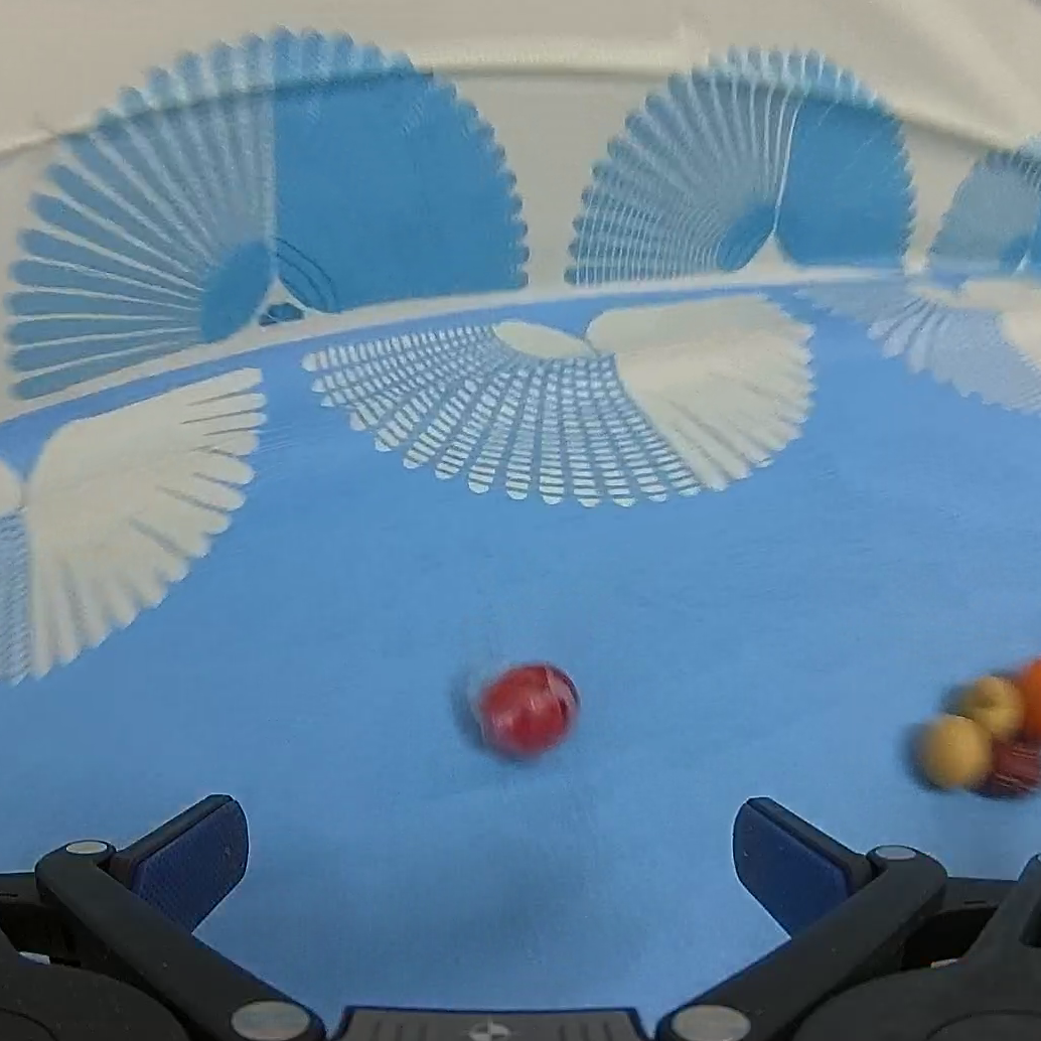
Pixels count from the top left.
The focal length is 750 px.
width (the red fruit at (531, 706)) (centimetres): 3
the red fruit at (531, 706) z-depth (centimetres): 24
